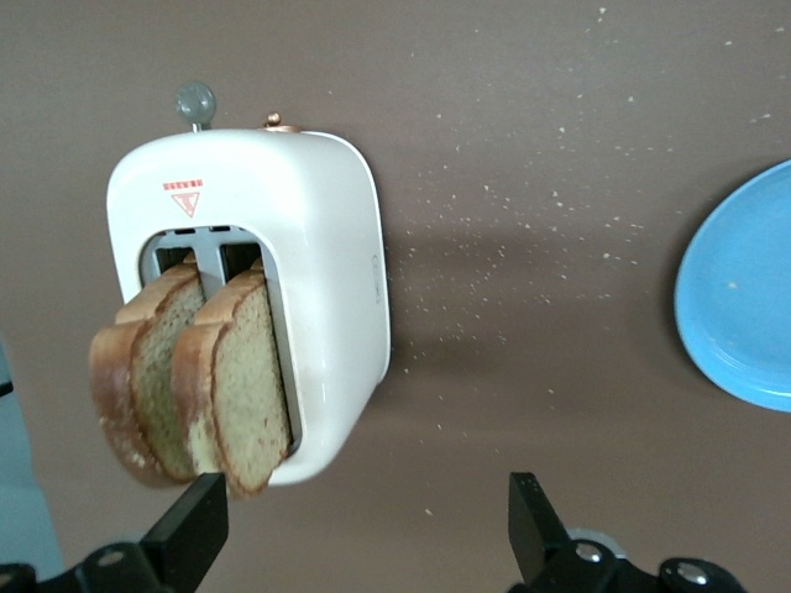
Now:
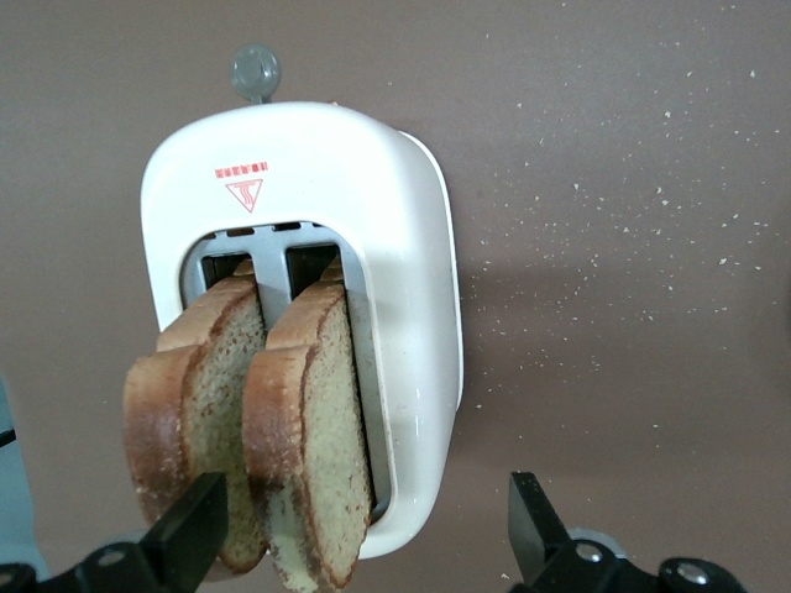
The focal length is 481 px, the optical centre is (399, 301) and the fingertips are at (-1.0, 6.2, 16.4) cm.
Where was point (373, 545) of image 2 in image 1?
[287, 472]
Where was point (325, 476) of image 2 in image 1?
[237, 415]
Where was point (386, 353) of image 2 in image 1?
[295, 328]
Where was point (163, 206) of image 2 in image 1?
[124, 209]
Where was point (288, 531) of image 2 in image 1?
[204, 449]
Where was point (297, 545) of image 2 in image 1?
[210, 459]
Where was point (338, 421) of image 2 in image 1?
[253, 378]
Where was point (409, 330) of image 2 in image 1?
[314, 311]
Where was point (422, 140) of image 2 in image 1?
[355, 143]
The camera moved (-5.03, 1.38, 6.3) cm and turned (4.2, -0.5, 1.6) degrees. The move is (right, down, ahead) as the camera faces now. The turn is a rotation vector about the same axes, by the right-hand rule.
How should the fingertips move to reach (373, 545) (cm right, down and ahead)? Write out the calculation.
Match in image 1: (287, 472)
Lens distortion: small
With the camera's turn undone = (287, 472) rotated by (-4.2, 0.5, -1.6) degrees = (294, 516)
Shift in x = 294 - 373 = -79 px
Pixels from centre = 294 - 399 = -105 px
Depth = (focal length · move right - pixels from centre · move ahead) / shift = (481 · (-5.03) - (-105) · 6.3) / (-79) = (-2419.43 - (-661.5)) / (-79) = -1757.93 / (-79) = 22.3 cm
Right of the camera = (x - centre x) · depth / focal length = (373 - 399) · 22.3 / 481 = -1.2 cm
Down from the camera = (y - centre y) · depth / focal length = (545 - 301) · 22.3 / 481 = 11.3 cm
Offset = (right, down, depth) - fingertips = (-1.2, 11.3, 22.3) - (-1.0, 6.2, 16.4) = (-0.2, 5.1, 5.9) cm
Between the fingers? no
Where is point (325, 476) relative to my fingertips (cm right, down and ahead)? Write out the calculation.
Match in image 1: (237, 415)
Lens distortion: small
With the camera's turn undone = (237, 415) rotated by (-4.2, 0.5, -1.6) degrees = (242, 457)
Shift in x = 242 - 325 = -83 px
Pixels from centre = 242 - 399 = -157 px
Depth = (focal length · move right - pixels from centre · move ahead) / shift = (481 · (-5.03) - (-157) · 6.3) / (-83) = (-2419.43 - (-989.1)) / (-83) = -1430.33 / (-83) = 17.2 cm
Right of the camera = (x - centre x) · depth / focal length = (325 - 399) · 17.2 / 481 = -2.6 cm
Down from the camera = (y - centre y) · depth / focal length = (476 - 301) · 17.2 / 481 = 6.3 cm
Offset = (right, down, depth) - fingertips = (-2.6, 6.3, 17.2) - (-1.0, 6.2, 16.4) = (-1.6, 0.1, 0.8) cm
Between the fingers? maybe
